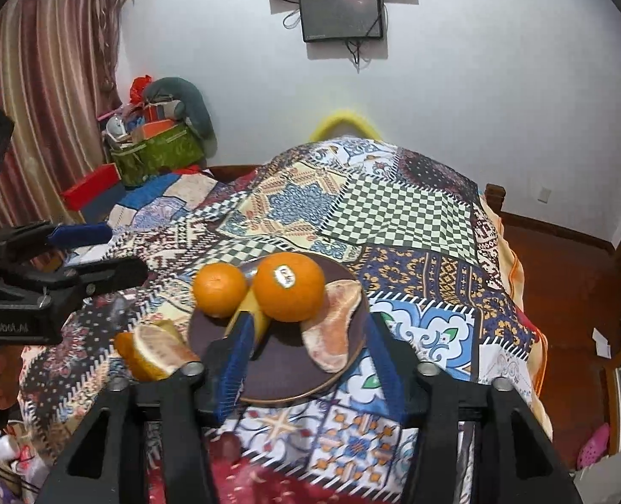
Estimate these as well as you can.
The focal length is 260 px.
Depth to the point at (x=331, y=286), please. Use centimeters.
Around 27.0 cm.
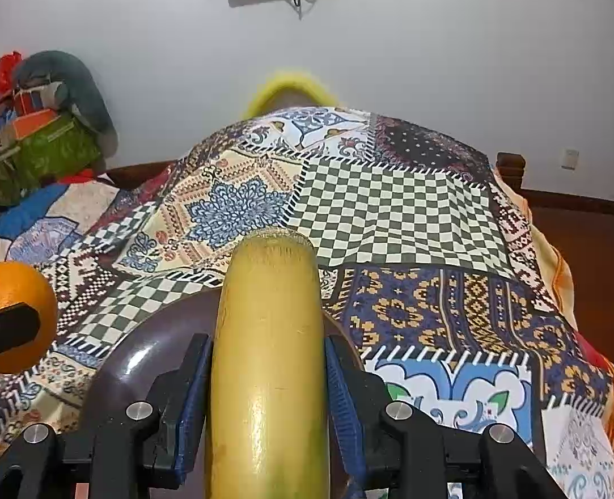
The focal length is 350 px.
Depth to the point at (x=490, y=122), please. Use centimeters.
Around 120.9 cm.
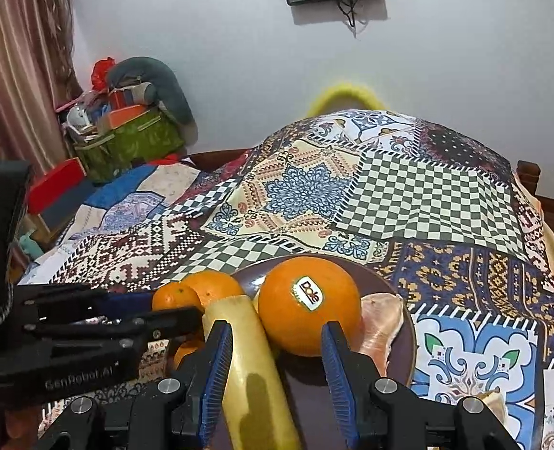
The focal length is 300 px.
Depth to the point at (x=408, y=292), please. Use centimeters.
Around 23.6 cm.
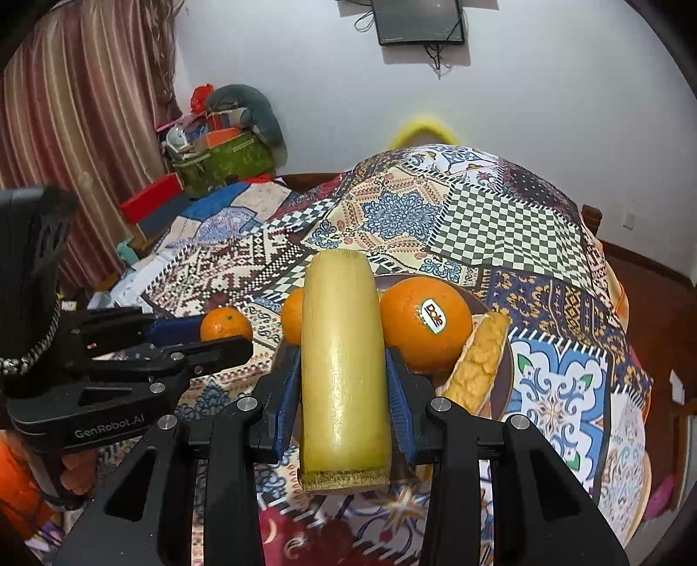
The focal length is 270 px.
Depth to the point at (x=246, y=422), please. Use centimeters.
Around 7.0 cm.
